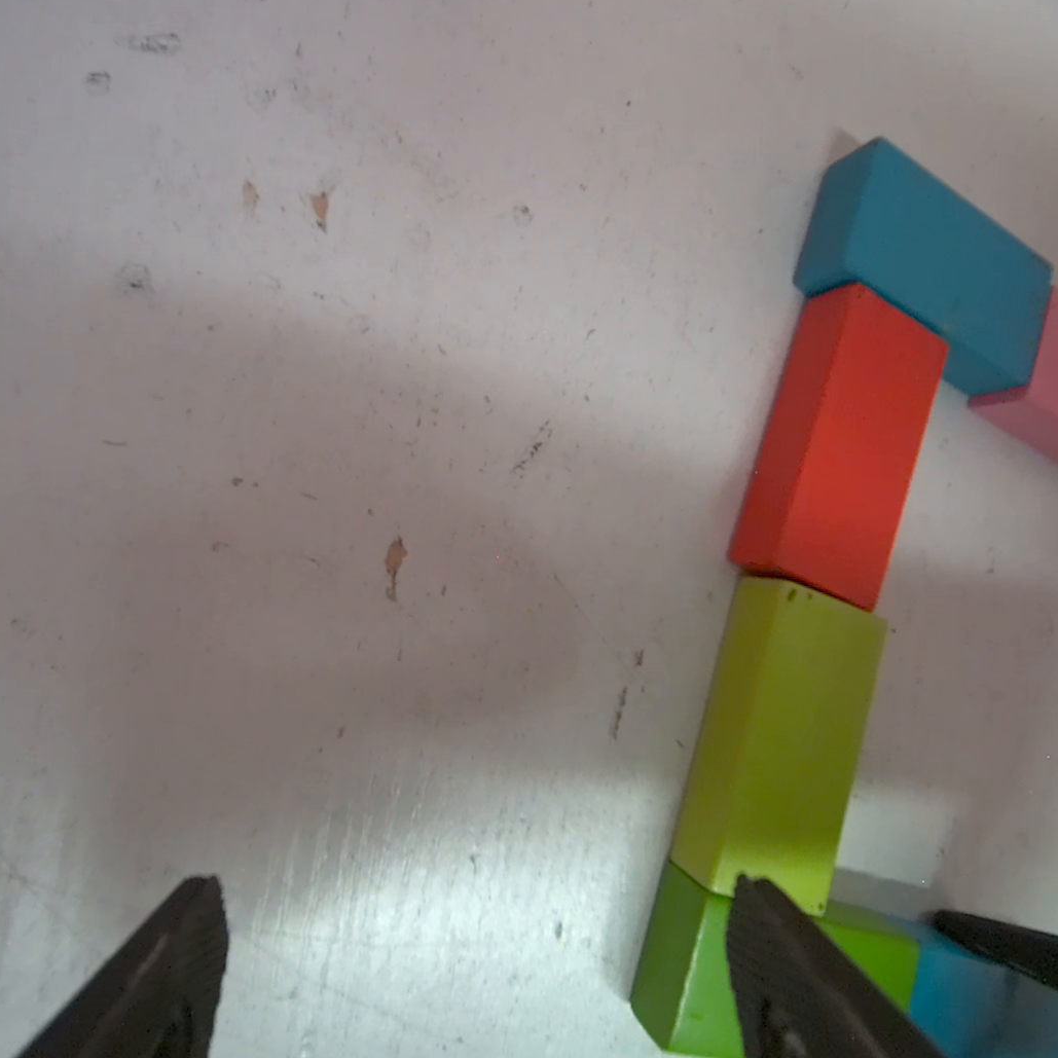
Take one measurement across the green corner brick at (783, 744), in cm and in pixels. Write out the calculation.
True span ≈ 3.2 cm
Edge pixels: (702, 726), (856, 760)
Apparent span = √((856 - 702)² + (760 - 726)²) = 158 px
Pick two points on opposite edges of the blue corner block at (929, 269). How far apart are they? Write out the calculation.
True span ≈ 6.2 cm
Edge pixels: (817, 199), (1038, 337)
Apparent span = √((1038 - 817)² + (337 - 199)²) = 261 px
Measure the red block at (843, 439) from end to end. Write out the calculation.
True span ≈ 5.9 cm
Edge pixels: (801, 582), (885, 302)
Apparent span = √((885 - 801)² + (582 - 302)²) = 292 px
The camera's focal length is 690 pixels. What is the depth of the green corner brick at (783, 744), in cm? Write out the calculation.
Depth = focal length · true span / apparent span = 690 · 3.2 / 158 = 14.0 cm
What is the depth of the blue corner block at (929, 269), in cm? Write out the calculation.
Depth = focal length · true span / apparent span = 690 · 6.2 / 261 = 16.4 cm
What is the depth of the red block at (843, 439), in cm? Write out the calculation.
Depth = focal length · true span / apparent span = 690 · 5.9 / 292 = 13.9 cm
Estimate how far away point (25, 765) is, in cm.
11.0
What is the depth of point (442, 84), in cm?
13.0
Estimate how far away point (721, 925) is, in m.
0.134
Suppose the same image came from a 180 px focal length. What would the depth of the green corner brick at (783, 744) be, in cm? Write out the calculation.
Depth = focal length · true span / apparent span = 180 · 3.2 / 158 = 3.6 cm
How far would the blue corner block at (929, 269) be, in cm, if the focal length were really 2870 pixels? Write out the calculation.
Depth = focal length · true span / apparent span = 2870 · 6.2 / 261 = 68.2 cm
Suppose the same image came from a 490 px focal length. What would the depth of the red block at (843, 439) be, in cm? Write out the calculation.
Depth = focal length · true span / apparent span = 490 · 5.9 / 292 = 9.9 cm
